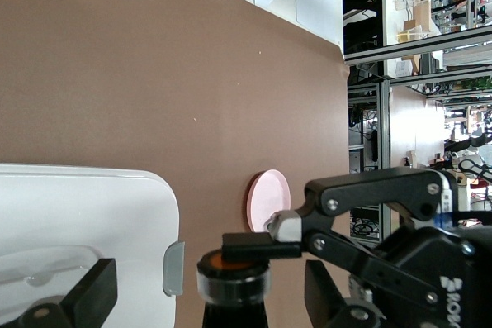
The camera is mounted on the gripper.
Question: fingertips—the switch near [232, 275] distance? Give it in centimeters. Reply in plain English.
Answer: About 1.6 centimeters from the switch near [232, 275].

